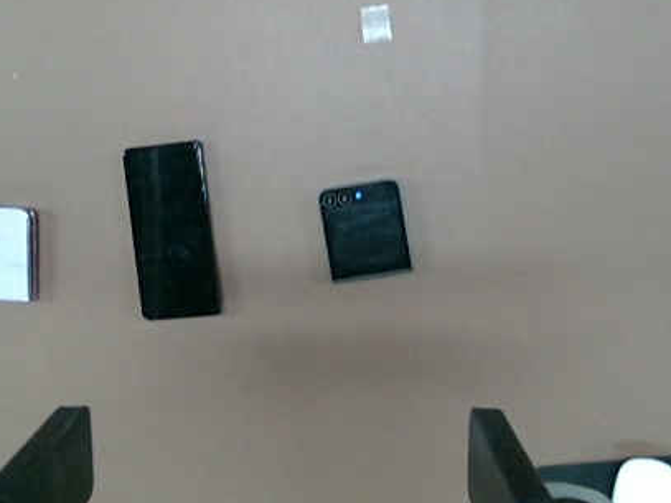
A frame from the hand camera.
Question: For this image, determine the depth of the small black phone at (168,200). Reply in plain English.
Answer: Looks like 56.7 cm.

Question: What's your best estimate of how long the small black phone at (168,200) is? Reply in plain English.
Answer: Estimated 15.5 cm.

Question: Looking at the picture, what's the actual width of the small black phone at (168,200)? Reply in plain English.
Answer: The small black phone at (168,200): about 7.3 cm.

